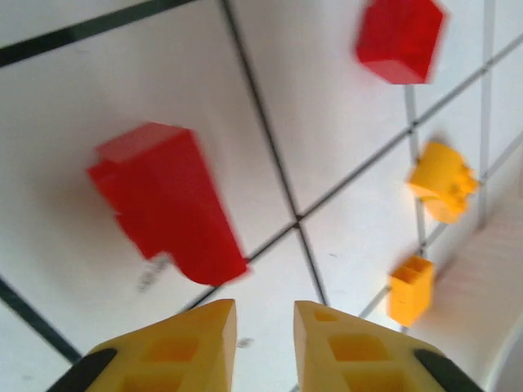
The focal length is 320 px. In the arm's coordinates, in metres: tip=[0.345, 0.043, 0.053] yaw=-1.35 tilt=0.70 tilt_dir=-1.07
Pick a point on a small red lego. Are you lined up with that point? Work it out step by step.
Small red lego: pixel (400, 37)
Where the gripper would land, going straight down: (196, 263)
Error right in the picture ~ 0.084 m
Error up in the picture ~ 0.086 m
Picture right, in the arm's axes = (cos(yaw), sin(yaw)) = (cos(-1.35), sin(-1.35)) = (0.219, -0.976)
Picture up, in the arm's axes = (-sin(yaw), cos(yaw)) = (0.976, 0.219)
Move = error right * picture right + error up * picture up = 0.084 * (0.219, -0.976) + 0.086 * (0.976, 0.219) = (0.102, -0.063) m
Target = tip + move = (0.345, 0.043) + (0.102, -0.063) = (0.447, -0.020) m
Length of the move = sqrt(0.102**2 + (-0.063)**2) = 0.120 m
Lined up (within 0.02 m)? 0.120 >= 0.02, so no
